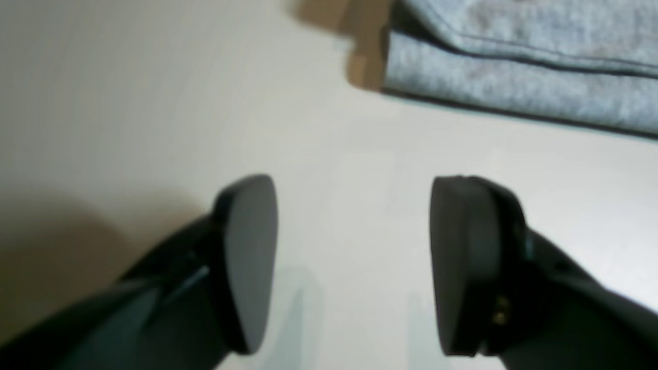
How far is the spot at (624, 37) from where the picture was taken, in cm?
Depth: 20.2 cm.

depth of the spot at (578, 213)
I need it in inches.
I'd estimate 7.6 in.

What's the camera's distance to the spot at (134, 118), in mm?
Roughly 207 mm from the viewpoint.

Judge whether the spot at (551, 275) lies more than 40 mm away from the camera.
yes

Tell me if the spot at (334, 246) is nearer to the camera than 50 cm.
yes

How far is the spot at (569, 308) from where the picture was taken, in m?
It's about 0.066 m away.

